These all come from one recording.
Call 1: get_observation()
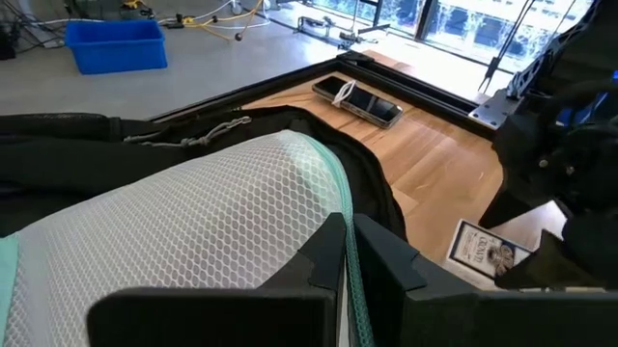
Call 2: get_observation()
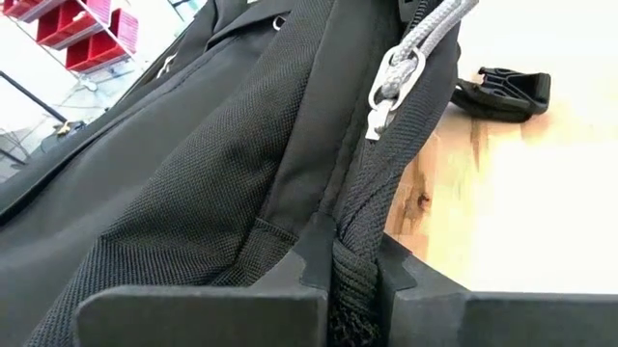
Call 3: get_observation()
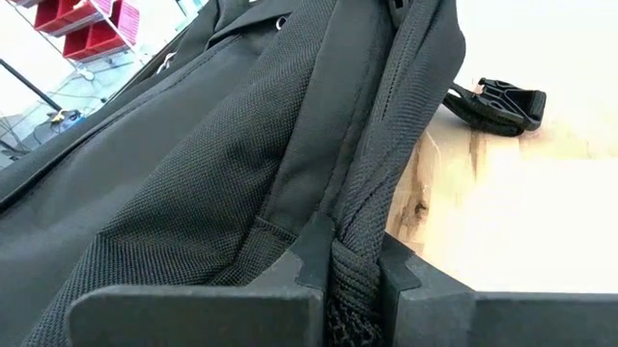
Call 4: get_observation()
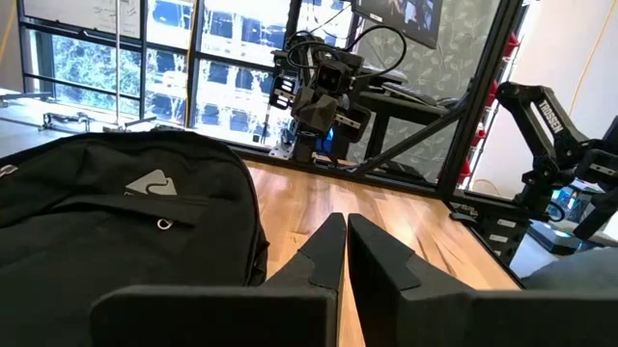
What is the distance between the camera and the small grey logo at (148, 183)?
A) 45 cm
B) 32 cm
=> B)
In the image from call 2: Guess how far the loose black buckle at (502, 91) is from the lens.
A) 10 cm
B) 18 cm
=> B)
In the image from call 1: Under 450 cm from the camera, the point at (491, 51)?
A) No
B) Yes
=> B)
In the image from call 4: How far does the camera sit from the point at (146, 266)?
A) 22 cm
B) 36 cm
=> A)
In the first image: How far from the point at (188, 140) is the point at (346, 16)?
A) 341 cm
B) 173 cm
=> A)
